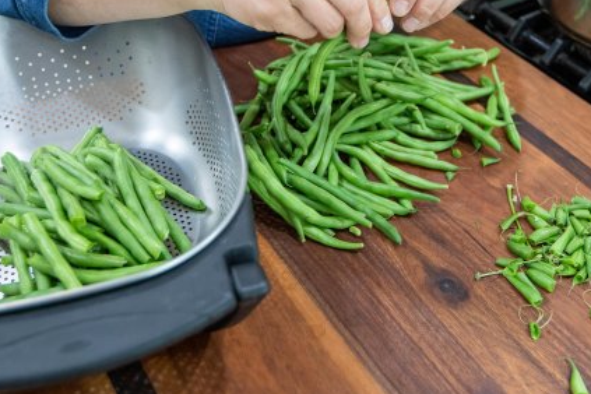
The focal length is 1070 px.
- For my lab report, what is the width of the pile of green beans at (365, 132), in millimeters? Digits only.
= 240
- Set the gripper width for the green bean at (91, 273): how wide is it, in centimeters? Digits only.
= 1.0
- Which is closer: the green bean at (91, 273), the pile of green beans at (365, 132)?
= green bean
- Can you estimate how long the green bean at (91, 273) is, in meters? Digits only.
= 0.098
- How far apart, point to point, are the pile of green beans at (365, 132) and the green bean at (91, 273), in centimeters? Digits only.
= 29.8
